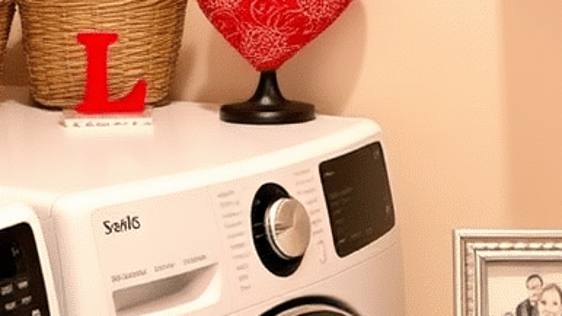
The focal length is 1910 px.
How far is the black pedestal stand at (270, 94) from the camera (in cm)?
255.9
